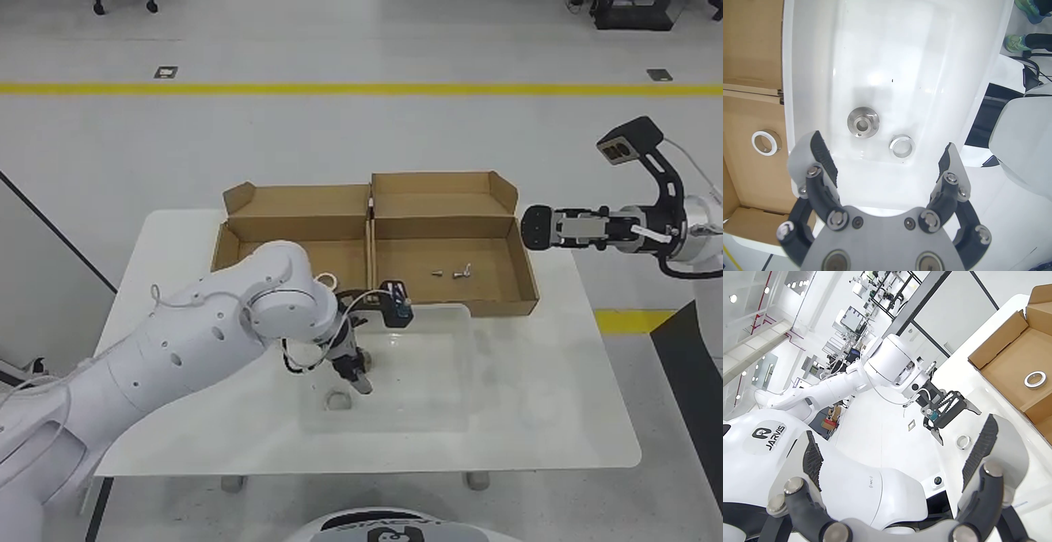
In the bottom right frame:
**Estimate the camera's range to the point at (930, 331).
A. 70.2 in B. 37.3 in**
B

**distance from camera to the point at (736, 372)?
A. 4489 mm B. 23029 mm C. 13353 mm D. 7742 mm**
A

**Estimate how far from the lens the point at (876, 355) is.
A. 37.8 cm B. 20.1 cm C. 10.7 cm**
A

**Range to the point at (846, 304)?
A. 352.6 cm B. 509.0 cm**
B

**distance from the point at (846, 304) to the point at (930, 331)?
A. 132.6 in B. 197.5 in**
B

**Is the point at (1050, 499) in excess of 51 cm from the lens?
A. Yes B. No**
B

